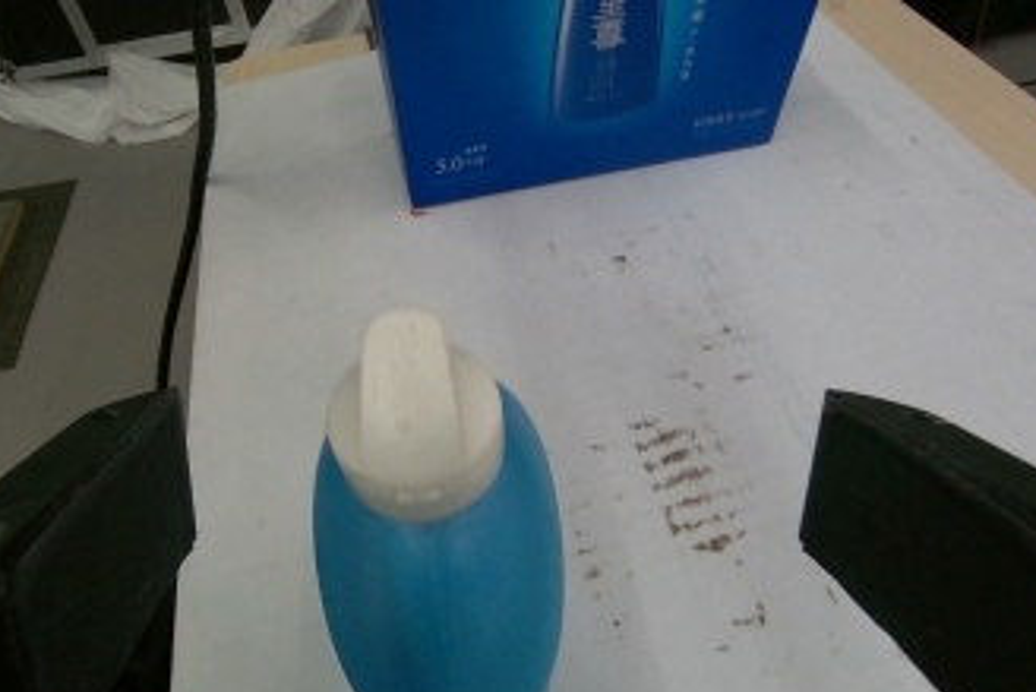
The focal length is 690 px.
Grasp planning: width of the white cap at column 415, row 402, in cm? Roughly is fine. 3 centimetres
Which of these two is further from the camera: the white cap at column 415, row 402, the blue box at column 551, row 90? the blue box
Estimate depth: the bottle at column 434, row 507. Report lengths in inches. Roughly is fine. 5 inches
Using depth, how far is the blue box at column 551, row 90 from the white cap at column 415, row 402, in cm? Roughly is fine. 34 centimetres
